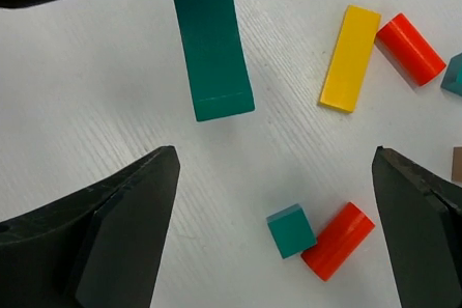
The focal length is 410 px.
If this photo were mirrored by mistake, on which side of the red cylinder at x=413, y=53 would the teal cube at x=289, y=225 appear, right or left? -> right
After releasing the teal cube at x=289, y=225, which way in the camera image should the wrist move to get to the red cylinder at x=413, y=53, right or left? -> right
